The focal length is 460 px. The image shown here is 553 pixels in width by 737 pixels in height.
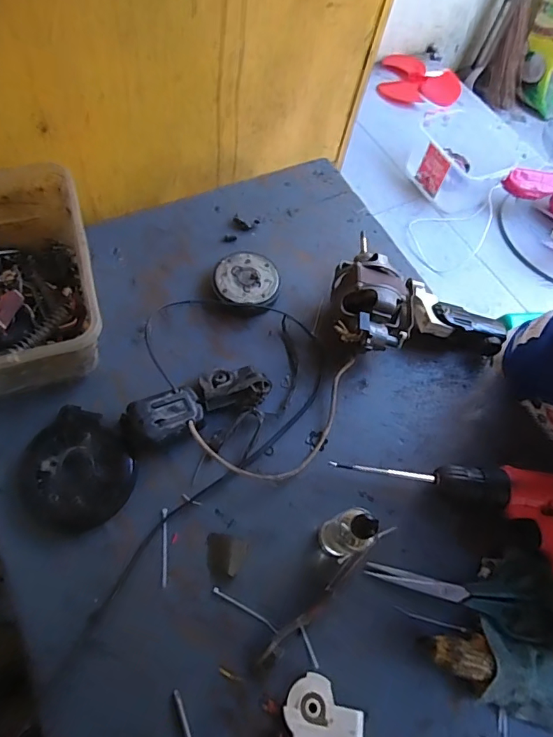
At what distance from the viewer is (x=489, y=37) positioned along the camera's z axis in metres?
2.229

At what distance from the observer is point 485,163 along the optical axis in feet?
5.683

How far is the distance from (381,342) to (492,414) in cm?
18.2

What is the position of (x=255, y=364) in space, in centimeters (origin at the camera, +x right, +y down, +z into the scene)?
(-2.9, -0.6, 62.1)

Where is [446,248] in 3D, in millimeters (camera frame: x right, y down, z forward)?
(588, -424, 1643)

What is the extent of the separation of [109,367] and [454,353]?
1.535 ft

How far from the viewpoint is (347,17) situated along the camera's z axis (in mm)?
785

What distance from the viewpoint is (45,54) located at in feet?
1.740

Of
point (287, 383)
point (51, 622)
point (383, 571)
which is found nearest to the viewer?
point (51, 622)

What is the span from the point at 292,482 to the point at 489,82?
2.645 meters

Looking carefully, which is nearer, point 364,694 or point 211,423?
point 364,694

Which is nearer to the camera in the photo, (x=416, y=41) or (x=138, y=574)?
(x=138, y=574)

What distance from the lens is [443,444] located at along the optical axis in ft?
1.989

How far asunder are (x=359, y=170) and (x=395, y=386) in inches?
55.62

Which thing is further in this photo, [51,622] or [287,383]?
[287,383]

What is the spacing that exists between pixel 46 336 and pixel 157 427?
16.7 centimetres

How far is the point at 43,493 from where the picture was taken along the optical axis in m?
0.498

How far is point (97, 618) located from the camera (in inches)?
18.60

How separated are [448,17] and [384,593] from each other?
250.0 centimetres

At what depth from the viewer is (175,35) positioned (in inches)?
23.96

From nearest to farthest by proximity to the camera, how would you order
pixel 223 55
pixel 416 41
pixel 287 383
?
pixel 287 383 → pixel 223 55 → pixel 416 41

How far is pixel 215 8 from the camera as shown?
0.614m

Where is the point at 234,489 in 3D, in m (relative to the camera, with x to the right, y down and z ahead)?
(-0.051, 0.140, 0.542)
